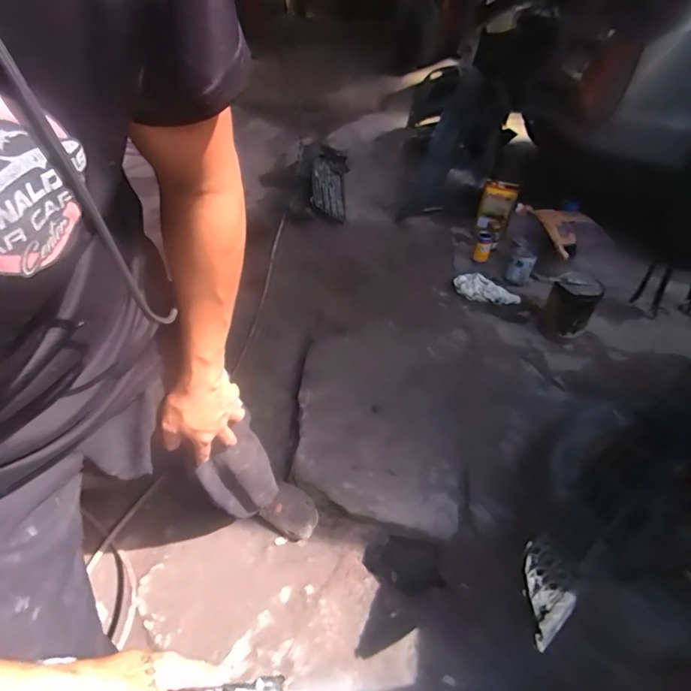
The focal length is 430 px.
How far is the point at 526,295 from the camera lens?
5.558 ft

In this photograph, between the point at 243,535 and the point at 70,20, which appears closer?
the point at 70,20

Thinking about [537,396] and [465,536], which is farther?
[537,396]

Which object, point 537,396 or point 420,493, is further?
point 537,396

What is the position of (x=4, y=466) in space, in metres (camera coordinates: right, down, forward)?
(-0.316, 0.112, 0.395)

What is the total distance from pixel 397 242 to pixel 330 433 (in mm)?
1163

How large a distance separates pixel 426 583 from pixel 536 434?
0.515 meters

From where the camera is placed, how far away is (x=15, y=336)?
8.72 inches

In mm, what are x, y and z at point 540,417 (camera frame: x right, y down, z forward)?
(588, 216, 1282)

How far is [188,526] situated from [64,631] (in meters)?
0.624

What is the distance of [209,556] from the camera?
3.444 ft

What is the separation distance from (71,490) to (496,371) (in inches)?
49.53

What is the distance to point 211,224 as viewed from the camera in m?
0.382

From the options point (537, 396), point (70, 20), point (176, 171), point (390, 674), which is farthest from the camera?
point (537, 396)

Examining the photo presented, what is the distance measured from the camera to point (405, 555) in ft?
3.503

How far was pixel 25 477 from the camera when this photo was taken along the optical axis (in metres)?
0.431

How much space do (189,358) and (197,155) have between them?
22.5 cm

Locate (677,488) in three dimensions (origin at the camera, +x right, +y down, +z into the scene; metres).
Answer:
(0.802, 0.346, 1.028)

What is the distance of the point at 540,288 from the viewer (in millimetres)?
1728

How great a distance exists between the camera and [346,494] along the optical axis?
1.129m

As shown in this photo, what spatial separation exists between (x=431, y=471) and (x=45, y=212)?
1.130 meters

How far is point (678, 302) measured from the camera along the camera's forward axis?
167.5 centimetres

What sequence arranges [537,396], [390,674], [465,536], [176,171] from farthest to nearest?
[537,396] > [465,536] > [390,674] > [176,171]
